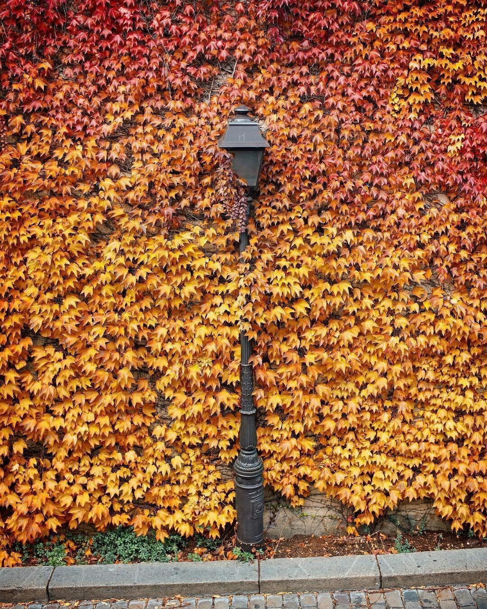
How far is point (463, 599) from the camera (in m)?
3.891
